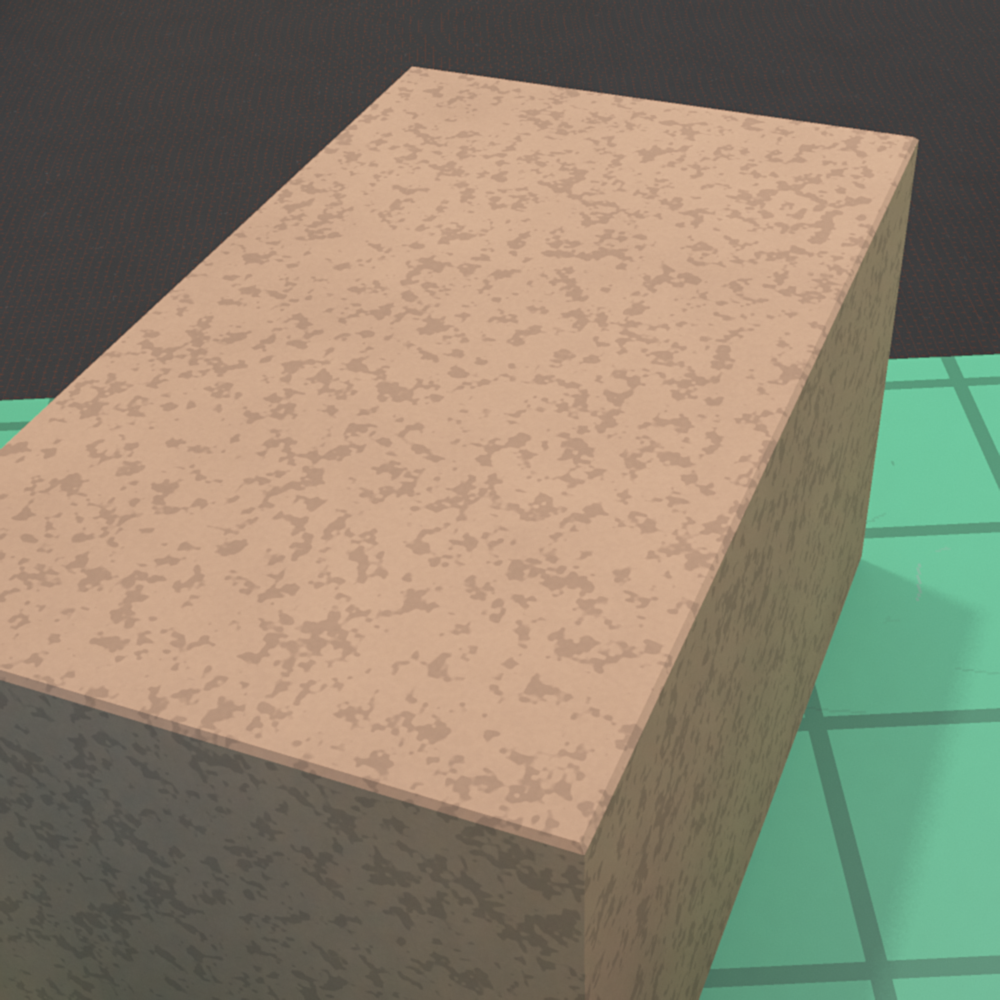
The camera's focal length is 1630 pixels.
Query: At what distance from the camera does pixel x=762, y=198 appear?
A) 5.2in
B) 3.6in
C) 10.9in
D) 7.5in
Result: C) 10.9in
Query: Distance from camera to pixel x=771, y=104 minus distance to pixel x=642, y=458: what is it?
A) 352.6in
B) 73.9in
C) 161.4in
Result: B) 73.9in
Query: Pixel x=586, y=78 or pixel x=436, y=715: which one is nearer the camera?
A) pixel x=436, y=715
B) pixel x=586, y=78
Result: A) pixel x=436, y=715
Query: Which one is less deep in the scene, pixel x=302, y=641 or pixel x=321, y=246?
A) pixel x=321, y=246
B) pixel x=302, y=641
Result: B) pixel x=302, y=641
